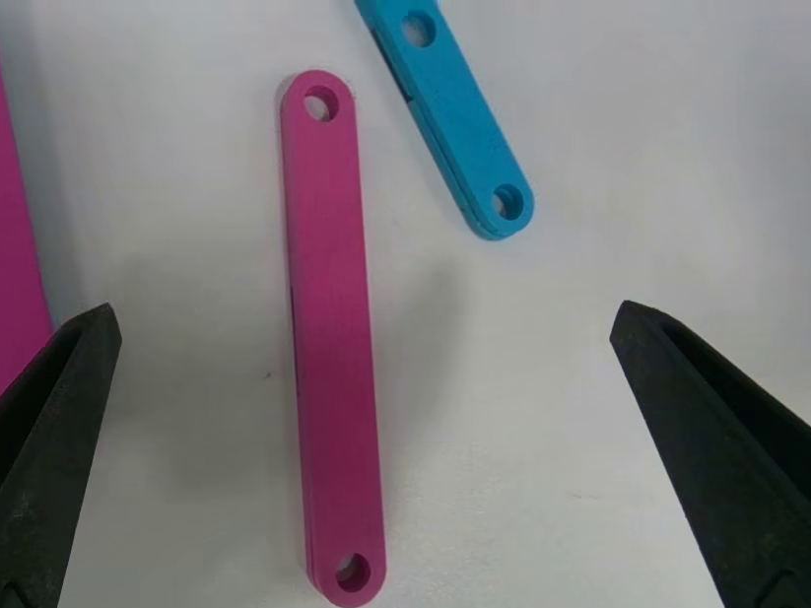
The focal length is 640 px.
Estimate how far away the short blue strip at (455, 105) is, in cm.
16.9
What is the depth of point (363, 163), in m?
0.163
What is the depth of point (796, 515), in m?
0.073
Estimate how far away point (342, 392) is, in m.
0.150
